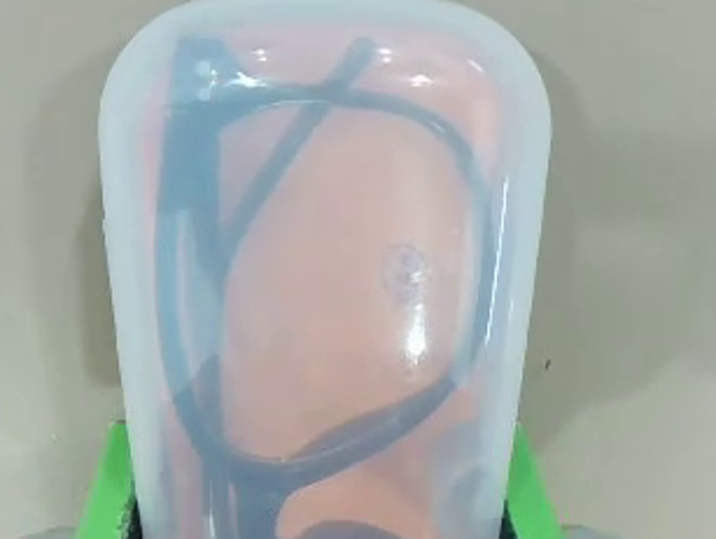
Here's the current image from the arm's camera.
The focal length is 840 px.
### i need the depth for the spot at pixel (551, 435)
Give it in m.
Roughly 0.160 m.

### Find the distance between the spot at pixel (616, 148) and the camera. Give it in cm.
The depth is 14.0 cm.

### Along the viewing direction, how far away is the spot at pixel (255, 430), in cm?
Its depth is about 12.1 cm.

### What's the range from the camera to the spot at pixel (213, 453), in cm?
12.1 cm from the camera.

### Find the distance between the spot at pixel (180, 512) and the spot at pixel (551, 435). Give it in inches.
Roughly 2.9 in in a straight line.

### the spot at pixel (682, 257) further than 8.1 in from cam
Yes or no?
No

